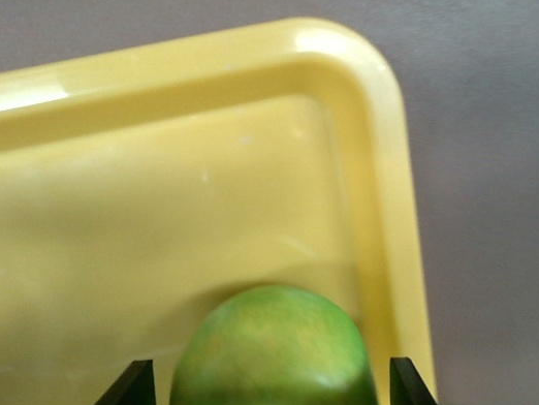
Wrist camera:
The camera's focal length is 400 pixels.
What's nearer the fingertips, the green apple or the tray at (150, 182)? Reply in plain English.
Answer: My pick is the green apple.
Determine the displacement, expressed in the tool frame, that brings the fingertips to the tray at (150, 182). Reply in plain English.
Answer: Shift 5.4 cm to the left, 7.5 cm up and 2.0 cm forward.
